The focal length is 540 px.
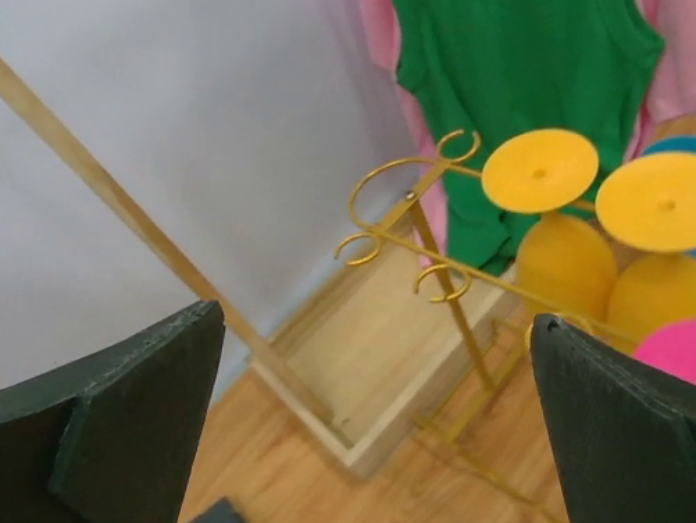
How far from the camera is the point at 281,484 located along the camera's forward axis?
0.667m

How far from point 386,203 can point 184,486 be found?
831 mm

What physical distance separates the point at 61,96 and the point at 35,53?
4.6cm

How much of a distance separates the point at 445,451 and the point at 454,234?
29.1 cm

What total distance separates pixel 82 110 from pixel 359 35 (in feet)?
1.290

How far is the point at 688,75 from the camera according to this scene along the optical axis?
55.4 cm

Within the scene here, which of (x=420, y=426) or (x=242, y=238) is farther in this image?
(x=242, y=238)

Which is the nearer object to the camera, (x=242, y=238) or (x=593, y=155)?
(x=593, y=155)

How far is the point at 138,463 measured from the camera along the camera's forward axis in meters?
0.103

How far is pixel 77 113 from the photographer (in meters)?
0.588

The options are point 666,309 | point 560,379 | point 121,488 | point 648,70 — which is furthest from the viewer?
point 648,70

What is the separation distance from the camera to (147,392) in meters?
0.106

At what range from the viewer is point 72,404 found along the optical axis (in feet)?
0.270

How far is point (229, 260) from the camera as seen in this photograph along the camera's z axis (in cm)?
77.8

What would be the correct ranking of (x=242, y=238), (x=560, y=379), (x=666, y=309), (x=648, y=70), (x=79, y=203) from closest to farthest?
(x=560, y=379) → (x=666, y=309) → (x=648, y=70) → (x=79, y=203) → (x=242, y=238)

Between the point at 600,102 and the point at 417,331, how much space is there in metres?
0.357

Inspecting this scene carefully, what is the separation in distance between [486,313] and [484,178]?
0.309 m

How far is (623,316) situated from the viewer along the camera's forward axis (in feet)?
1.210

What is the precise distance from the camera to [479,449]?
1.944 feet

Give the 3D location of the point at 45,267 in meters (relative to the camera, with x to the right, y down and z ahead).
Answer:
(-0.339, 0.007, 0.623)

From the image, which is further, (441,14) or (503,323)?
(503,323)

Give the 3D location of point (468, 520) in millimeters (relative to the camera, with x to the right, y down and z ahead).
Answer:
(124, 265, 551)

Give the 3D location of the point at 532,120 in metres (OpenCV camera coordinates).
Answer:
(0.237, -0.181, 0.679)
